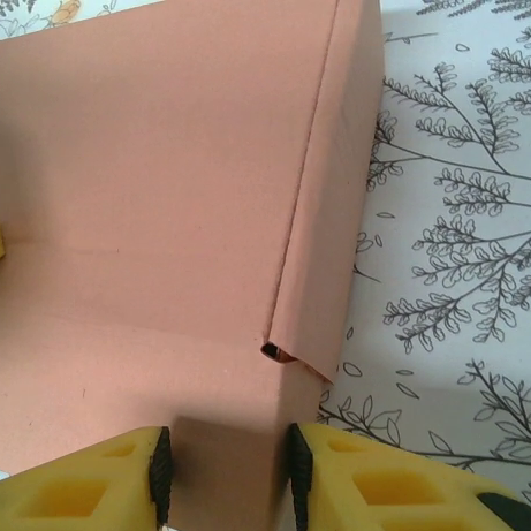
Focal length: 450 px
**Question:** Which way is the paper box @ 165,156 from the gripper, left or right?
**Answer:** left

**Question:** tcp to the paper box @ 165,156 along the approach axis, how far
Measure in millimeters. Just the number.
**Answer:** 45

